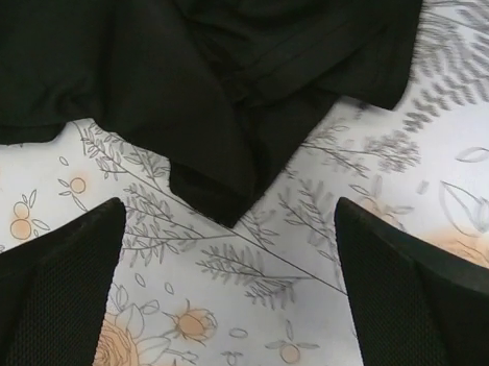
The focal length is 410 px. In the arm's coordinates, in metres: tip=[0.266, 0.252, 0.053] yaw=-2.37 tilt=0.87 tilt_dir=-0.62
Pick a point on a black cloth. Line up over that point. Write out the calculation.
Black cloth: pixel (204, 27)
Where the gripper would land: (237, 201)
Offset right in the picture ≈ -0.014 m
Offset up in the picture ≈ 0.071 m
Picture right, in the arm's axes = (cos(yaw), sin(yaw)) = (cos(-2.37), sin(-2.37)) = (-0.717, -0.697)
Picture up, in the arm's axes = (-sin(yaw), cos(yaw)) = (0.697, -0.717)
Move = offset right × picture right + offset up × picture up = -0.014 × (-0.717, -0.697) + 0.071 × (0.697, -0.717) = (0.060, -0.041) m
Goal = tip + move = (0.266, 0.252) + (0.060, -0.041) = (0.326, 0.211) m
Length of the move = √(0.060² + (-0.041)²) = 0.073 m
Lined up before moving (within 0.02 m)? 0.073 ≥ 0.02, so no
